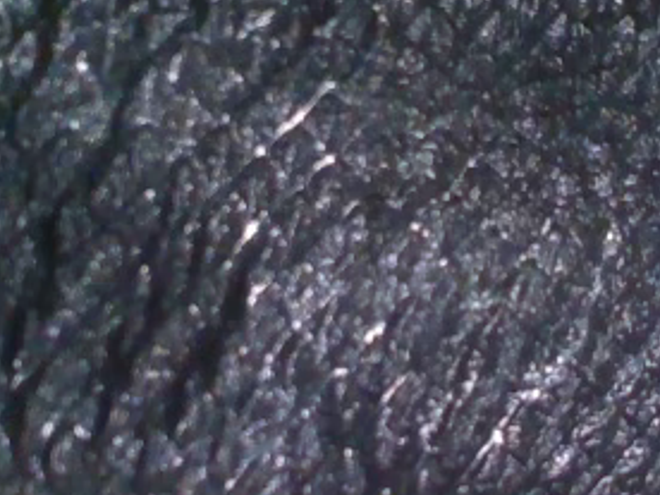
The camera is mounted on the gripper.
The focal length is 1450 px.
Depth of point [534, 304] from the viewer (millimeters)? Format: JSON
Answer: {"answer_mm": 240}
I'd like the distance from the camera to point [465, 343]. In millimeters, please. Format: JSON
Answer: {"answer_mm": 237}
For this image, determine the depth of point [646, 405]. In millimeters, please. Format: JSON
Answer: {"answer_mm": 236}
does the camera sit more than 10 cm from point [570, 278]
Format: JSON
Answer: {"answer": true}
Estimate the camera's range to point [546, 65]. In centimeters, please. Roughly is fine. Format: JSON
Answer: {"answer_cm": 26}
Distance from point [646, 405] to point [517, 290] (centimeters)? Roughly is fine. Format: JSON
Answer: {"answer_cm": 3}
